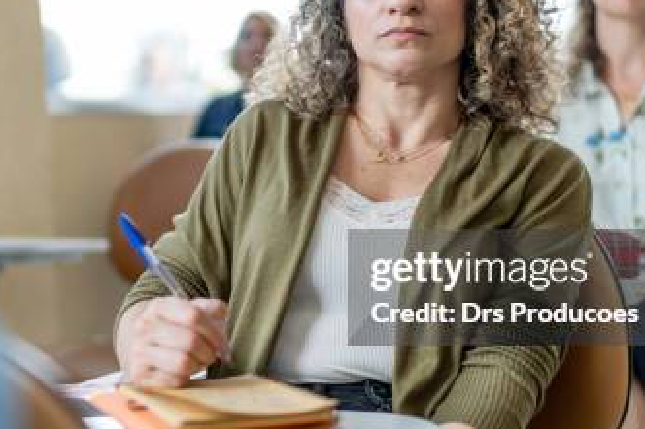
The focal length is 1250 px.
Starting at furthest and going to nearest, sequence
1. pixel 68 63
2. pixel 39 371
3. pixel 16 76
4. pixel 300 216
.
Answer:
1. pixel 68 63
2. pixel 16 76
3. pixel 300 216
4. pixel 39 371

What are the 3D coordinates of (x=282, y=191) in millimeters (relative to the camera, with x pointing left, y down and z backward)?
(52, -30, -1619)

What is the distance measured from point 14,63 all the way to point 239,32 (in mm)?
1400

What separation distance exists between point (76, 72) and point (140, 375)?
10.5 feet

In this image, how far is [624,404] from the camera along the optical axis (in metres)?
1.61

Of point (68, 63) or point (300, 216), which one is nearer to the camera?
point (300, 216)

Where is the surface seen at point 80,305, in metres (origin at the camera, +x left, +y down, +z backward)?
(0.79, 0.30, -4.07)

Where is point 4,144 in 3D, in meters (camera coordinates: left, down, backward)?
(0.90, -0.20, -3.50)

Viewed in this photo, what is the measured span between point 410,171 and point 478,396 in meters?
0.37

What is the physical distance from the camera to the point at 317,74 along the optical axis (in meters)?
1.78

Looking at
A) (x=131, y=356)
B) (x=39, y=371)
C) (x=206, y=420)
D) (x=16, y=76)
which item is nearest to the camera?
(x=39, y=371)

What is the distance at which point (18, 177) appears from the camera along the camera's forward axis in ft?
11.7

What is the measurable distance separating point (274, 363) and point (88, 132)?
2.85m

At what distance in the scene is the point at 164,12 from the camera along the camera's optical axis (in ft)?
16.3

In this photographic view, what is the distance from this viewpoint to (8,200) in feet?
11.5

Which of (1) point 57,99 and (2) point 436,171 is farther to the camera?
(1) point 57,99

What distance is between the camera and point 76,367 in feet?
8.91

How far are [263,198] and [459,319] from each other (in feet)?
1.00

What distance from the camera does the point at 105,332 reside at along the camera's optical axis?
13.9 feet

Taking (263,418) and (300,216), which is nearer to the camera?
(263,418)

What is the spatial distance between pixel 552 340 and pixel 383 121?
1.29ft

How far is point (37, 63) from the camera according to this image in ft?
11.9

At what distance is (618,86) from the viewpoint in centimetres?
294
